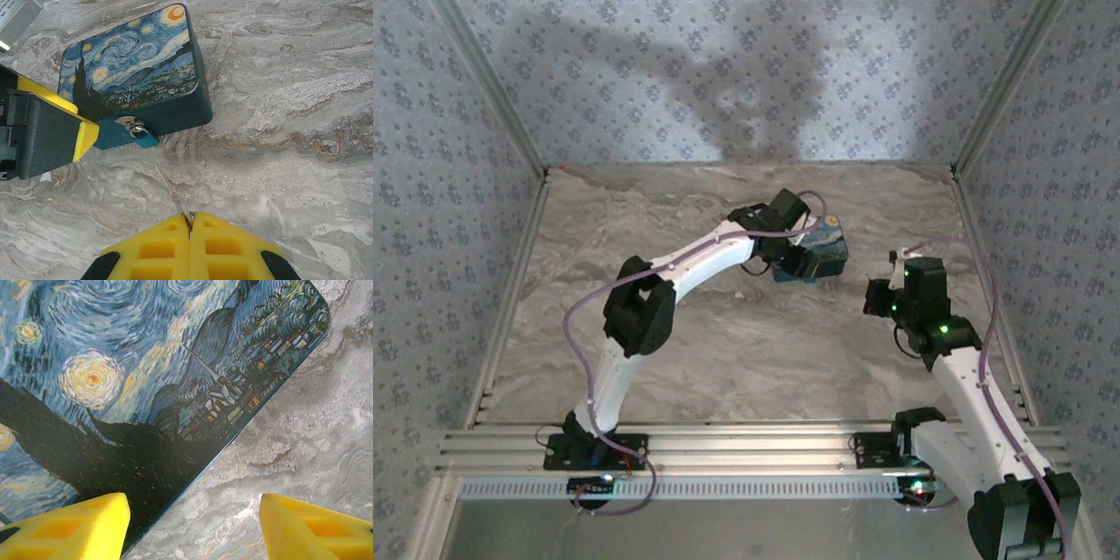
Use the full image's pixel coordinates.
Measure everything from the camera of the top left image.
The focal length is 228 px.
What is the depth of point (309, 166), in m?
0.23
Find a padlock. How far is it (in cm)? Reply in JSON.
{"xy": [147, 138], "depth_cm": 27.7}
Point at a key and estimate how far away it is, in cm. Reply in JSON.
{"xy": [178, 204], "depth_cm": 25.7}
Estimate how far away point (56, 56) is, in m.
0.43
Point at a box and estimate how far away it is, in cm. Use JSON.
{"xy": [134, 63], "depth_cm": 25.1}
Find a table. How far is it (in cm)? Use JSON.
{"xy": [291, 87], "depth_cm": 26.5}
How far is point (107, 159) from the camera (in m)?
0.31
